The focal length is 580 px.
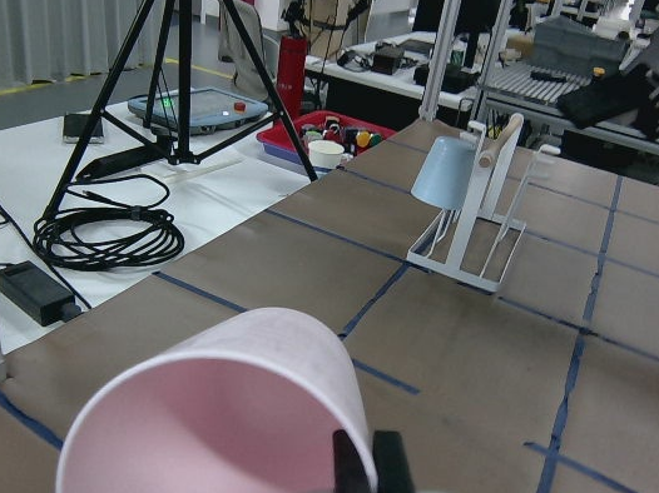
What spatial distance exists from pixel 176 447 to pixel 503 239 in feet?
2.641

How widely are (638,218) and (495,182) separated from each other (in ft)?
1.156

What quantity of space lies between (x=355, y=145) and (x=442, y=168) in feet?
2.105

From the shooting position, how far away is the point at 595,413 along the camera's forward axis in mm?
597

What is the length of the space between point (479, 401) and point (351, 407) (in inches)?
18.60

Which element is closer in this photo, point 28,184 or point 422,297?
point 422,297

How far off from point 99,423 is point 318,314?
1.714 ft

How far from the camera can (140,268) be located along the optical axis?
83.8cm

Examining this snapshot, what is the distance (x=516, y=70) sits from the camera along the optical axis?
2.223 metres

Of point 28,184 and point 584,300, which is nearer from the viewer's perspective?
point 584,300

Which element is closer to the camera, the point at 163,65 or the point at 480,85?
the point at 163,65

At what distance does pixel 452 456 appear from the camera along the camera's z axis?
51.6 centimetres

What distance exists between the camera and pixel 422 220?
941 millimetres

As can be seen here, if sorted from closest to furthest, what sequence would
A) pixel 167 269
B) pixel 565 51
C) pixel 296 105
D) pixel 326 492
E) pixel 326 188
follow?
1. pixel 326 492
2. pixel 167 269
3. pixel 326 188
4. pixel 296 105
5. pixel 565 51

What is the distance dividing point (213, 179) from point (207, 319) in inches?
22.21

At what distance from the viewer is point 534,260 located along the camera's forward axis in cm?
87.6

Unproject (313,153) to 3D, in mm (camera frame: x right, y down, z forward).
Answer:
(-31, -182, 1137)

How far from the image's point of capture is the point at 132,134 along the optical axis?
0.991m

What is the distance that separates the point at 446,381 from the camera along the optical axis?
60.5 centimetres

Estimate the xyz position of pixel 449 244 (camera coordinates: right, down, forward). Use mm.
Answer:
(178, -3, 863)

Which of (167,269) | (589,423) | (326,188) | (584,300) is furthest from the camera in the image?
(326,188)

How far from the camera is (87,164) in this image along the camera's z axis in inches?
44.09

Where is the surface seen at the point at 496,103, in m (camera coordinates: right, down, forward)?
(0.545, -0.467, 1.901)
